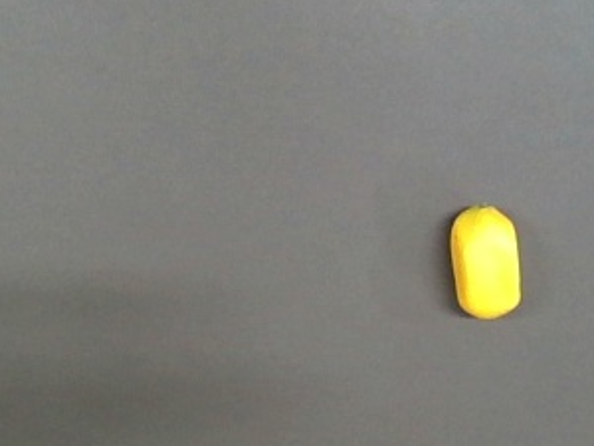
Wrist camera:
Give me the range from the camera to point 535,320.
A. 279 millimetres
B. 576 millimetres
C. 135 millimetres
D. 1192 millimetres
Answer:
B
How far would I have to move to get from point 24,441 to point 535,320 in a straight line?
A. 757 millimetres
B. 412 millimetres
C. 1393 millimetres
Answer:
B
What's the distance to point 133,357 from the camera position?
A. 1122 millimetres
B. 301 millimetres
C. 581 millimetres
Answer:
C
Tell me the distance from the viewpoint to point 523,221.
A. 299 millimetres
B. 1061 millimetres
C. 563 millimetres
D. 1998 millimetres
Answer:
C
